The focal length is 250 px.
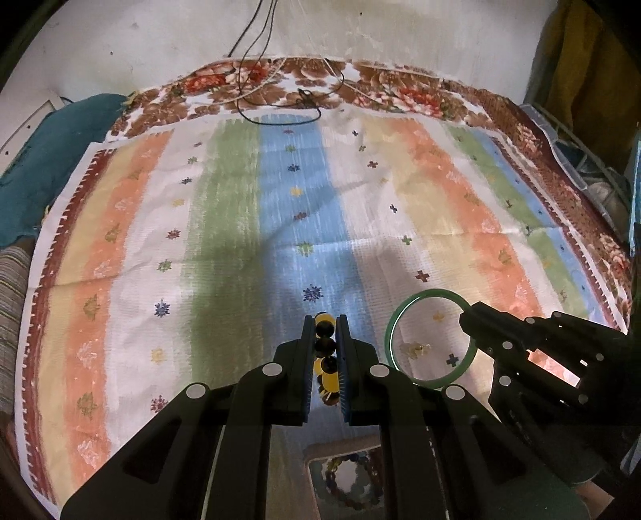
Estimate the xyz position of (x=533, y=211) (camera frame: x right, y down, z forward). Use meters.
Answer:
(0.518, -0.131, 0.439)

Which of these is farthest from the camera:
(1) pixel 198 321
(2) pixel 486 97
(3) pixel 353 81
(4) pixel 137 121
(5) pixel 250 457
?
(2) pixel 486 97

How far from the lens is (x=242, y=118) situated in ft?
1.577

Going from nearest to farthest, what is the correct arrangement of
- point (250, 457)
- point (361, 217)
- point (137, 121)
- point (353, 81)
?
point (250, 457), point (361, 217), point (137, 121), point (353, 81)

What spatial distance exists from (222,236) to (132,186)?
25.5 centimetres

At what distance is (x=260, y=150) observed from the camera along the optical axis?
1.354 feet

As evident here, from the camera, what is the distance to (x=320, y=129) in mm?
465

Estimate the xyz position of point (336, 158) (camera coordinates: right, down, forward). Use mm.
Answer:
(21, -190, 415)

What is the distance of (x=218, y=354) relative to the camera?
228 mm

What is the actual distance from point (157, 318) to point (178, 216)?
159 millimetres

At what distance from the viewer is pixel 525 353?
10.1 cm

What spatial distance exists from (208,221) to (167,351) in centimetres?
18.5

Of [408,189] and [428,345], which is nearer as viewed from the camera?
[428,345]

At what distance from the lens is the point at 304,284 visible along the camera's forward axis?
0.284 metres

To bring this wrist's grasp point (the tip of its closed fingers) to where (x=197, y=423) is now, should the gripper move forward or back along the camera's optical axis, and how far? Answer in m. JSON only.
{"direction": "back", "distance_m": 0.081}

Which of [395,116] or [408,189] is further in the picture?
[395,116]

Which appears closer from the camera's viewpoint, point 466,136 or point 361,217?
point 361,217

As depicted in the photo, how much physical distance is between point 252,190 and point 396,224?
0.725ft

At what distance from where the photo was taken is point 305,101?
0.544 metres

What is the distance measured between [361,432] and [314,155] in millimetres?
424

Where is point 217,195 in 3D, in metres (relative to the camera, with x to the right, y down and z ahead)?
(-0.166, -0.106, 0.345)

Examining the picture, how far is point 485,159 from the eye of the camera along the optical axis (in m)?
0.515

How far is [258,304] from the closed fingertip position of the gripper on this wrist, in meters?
0.155

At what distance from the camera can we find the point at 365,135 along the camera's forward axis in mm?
467

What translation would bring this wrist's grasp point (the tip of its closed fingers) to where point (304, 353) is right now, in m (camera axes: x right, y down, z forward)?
(-0.008, 0.000, -0.041)

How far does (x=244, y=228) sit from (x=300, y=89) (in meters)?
0.509

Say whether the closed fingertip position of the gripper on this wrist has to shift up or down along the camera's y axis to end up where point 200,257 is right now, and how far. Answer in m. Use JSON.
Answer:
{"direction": "up", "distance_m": 0.043}
